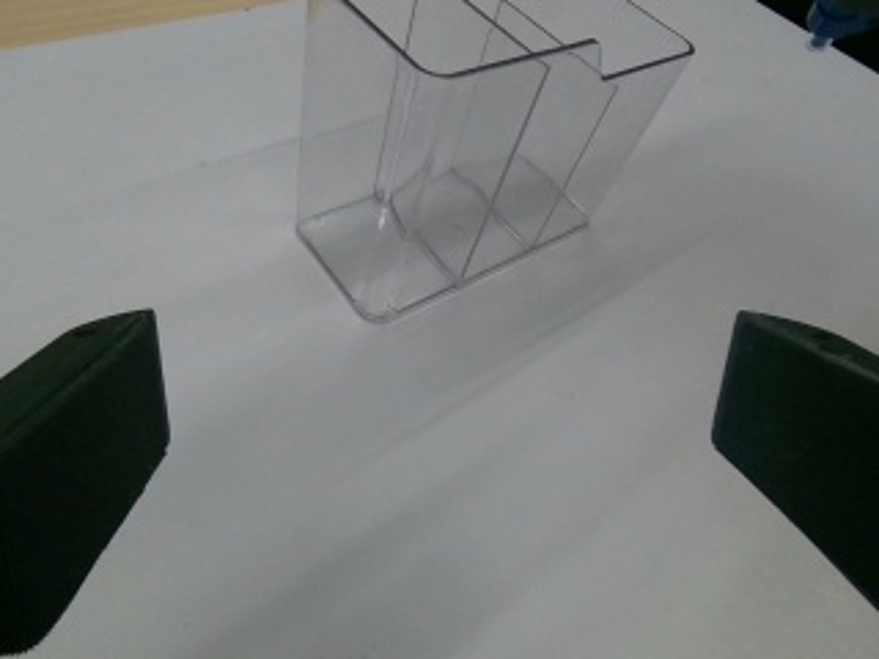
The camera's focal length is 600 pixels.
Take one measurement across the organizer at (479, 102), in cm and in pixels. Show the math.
Actual size ~ 12.7 cm
Edges: (300, 160), (622, 160)
Apparent size = 622 - 300 = 322 px
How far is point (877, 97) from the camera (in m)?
0.42
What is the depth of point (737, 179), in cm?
32.3
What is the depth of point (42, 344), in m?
0.20
